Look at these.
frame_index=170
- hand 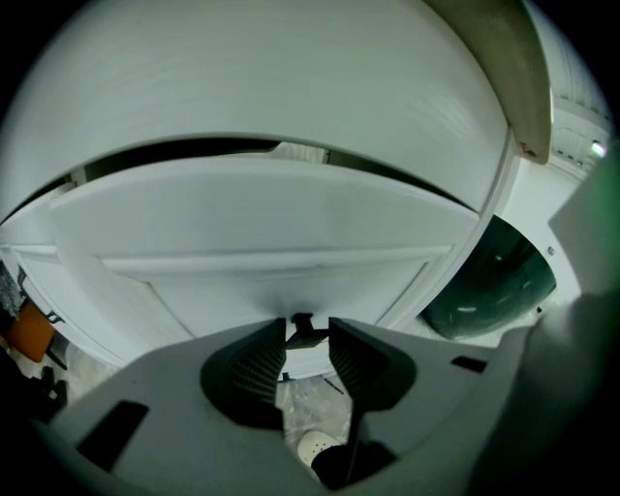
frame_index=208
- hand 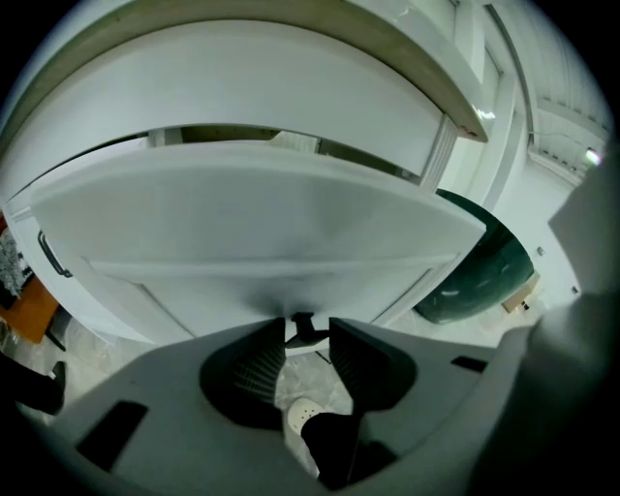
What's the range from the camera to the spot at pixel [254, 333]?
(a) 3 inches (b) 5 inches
a
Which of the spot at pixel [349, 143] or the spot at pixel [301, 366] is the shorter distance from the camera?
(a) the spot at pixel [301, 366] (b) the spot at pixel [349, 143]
b
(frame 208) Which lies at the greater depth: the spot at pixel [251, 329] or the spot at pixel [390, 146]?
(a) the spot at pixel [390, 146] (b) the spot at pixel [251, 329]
a
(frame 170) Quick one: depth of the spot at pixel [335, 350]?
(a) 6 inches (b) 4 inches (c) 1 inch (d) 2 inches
b
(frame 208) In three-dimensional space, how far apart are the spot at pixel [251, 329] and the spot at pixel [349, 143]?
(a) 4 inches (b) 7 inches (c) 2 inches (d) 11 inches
b
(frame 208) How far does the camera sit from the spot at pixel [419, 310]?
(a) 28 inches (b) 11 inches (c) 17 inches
a
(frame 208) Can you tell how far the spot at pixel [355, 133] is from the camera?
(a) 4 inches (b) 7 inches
a
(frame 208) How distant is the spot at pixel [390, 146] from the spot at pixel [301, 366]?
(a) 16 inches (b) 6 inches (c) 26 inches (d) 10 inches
c
